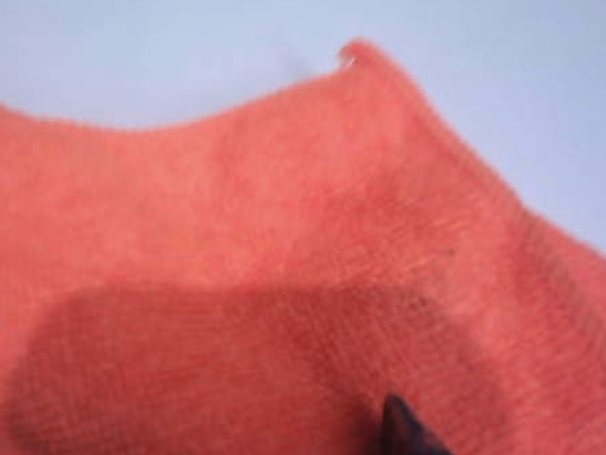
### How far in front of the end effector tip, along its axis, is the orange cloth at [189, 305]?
1.1 in

